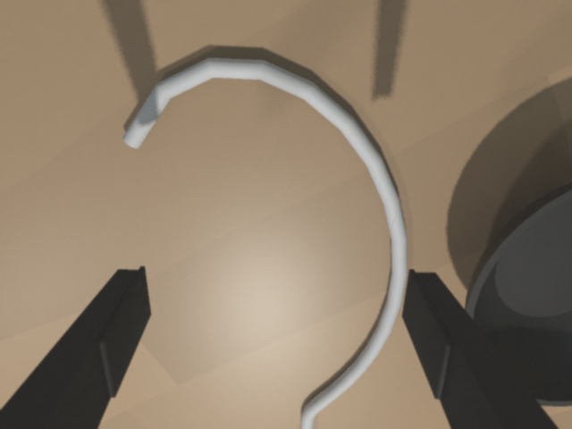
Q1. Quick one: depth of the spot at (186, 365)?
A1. 19.7 cm or so.

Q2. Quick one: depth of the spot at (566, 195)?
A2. 13.8 cm or so.

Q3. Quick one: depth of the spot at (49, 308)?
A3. 17.9 cm or so.

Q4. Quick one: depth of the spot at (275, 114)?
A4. 15.1 cm or so.

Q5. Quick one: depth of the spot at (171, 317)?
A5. 18.5 cm or so.

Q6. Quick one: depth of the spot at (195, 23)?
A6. 13.7 cm or so.

